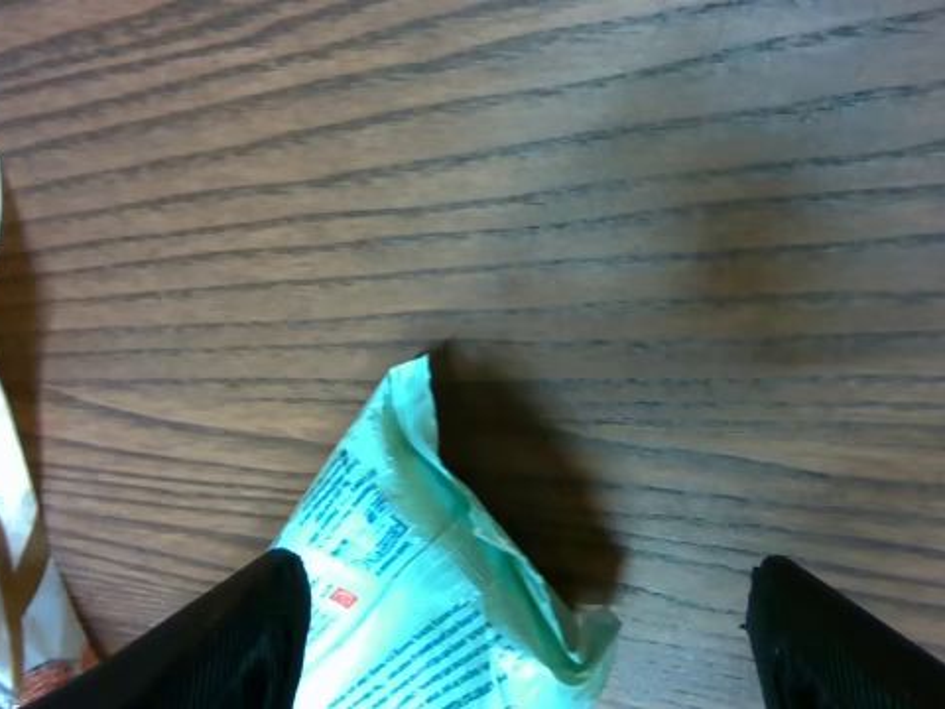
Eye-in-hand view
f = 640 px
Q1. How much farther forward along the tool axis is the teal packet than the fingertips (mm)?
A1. ~18 mm

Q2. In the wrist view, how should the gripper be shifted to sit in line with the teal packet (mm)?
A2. left: 17 mm; down: 29 mm

